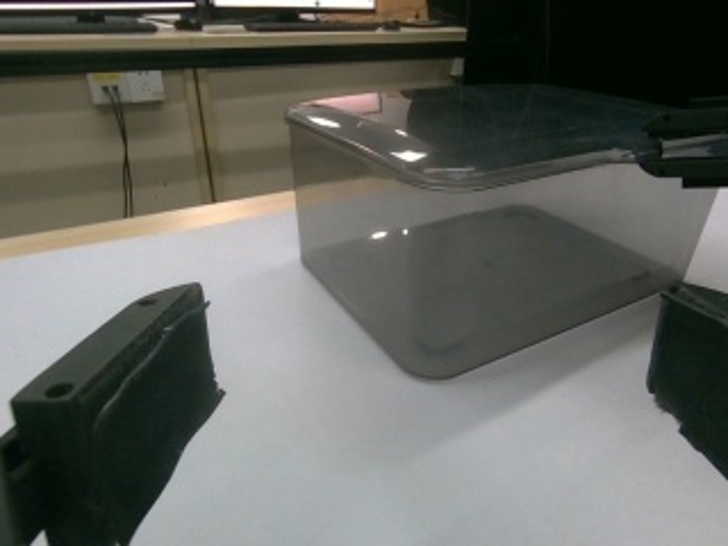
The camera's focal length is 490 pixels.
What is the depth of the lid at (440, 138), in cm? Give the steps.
Real span ≈ 16.0 cm
Endpoints: (326, 138), (647, 138)
Span in pixels = 647 - 326 = 321 px
Depth = focal length × real span / span in pixels = 490 × 16.0 / 321 = 24.4 cm
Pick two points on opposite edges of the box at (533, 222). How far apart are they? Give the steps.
Real span ≈ 25.3 cm
Endpoints: (300, 246), (710, 204)
Span in pixels = √((710 - 300)² + (246 - 204)²) = 412 px
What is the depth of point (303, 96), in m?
1.54
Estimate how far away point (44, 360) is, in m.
0.24
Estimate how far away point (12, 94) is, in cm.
113.2
